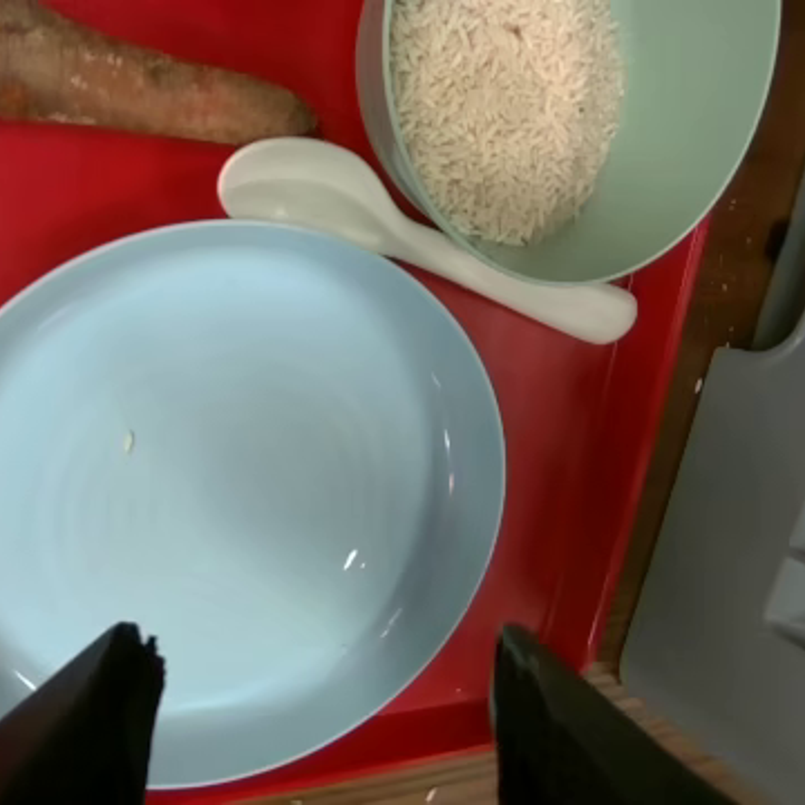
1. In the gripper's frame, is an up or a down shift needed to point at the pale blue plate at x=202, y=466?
down
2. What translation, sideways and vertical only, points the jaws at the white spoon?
0.7 centimeters left, then 4.0 centimeters up
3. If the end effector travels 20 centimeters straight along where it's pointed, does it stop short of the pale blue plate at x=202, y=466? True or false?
false
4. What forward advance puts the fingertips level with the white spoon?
about 13.5 centimeters
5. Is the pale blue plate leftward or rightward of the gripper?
left
